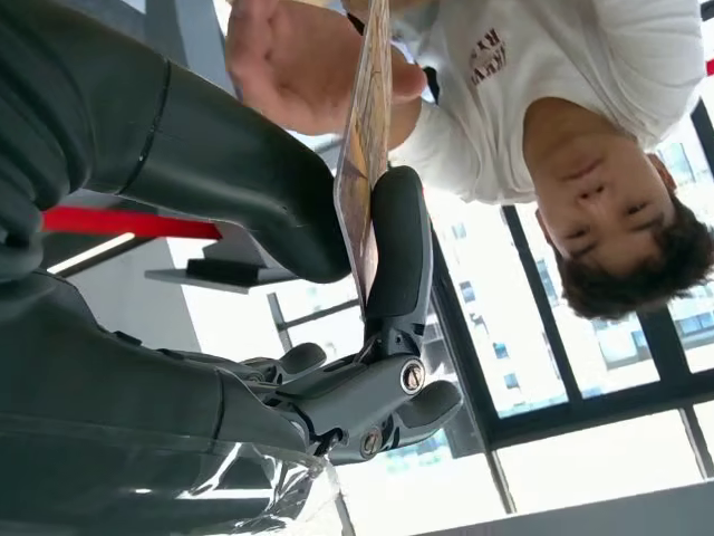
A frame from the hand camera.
[request] Distance, the surface at column 532, row 49 to the surface at column 479, row 77?
[reply] Approximately 90 millimetres
[request] Depth reading at the surface at column 457, row 58?
[reply] Approximately 792 millimetres
[request] How far back from the lens is the surface at column 479, row 77?
[reply] Approximately 770 millimetres
[request] For this image, is the surface at column 688, row 54 less than 1000 millimetres away from the camera? True or false?
[reply] True
[request] How far is the surface at column 540, row 101 from me, looking through this camera?
[reply] Approximately 728 millimetres
[request] I want to know how far the surface at column 472, row 131 is from the camera.
[reply] Approximately 799 millimetres
[request] Range to the surface at column 532, row 49?
[reply] Approximately 717 millimetres
